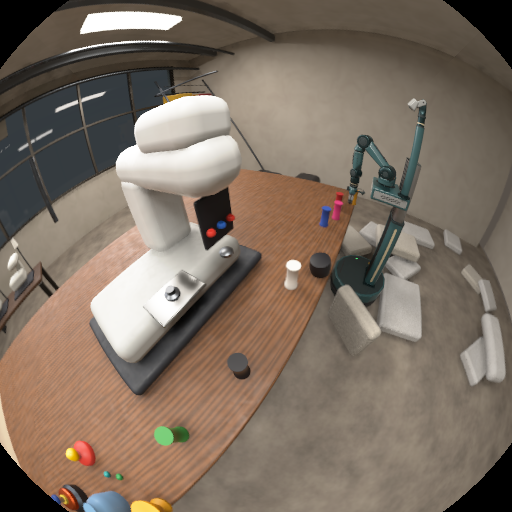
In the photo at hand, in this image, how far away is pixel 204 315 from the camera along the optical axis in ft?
2.349

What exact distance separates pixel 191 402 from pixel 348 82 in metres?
4.275

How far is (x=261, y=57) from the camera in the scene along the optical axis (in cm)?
238.1

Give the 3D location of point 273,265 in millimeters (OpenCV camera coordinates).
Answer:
(90, 49, 977)

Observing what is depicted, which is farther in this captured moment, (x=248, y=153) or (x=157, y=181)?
(x=248, y=153)

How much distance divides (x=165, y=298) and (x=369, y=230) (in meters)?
2.560

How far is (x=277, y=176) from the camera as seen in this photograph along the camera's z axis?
6.515 feet

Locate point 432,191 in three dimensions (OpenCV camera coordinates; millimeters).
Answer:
(3305, -1208, 2343)

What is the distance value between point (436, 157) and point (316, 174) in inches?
99.87

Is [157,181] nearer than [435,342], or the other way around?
[157,181]

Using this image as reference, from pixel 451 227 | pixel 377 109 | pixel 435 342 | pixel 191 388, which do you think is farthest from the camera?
pixel 451 227

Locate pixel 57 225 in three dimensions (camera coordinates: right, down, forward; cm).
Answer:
(-391.0, -60.1, 226.4)

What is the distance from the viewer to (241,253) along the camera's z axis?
973 millimetres

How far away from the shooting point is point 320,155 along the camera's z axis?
130.54 inches

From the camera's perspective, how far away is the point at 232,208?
145.3cm

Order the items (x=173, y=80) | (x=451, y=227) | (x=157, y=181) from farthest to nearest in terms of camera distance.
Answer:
(x=173, y=80), (x=451, y=227), (x=157, y=181)

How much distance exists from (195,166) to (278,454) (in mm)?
1578

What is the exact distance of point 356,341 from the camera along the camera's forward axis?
1155 mm

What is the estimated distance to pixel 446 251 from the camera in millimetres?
2073

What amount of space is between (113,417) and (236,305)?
740 mm

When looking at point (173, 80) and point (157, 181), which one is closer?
point (157, 181)

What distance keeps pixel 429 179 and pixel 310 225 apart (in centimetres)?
322.5

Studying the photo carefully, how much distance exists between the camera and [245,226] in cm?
125.4
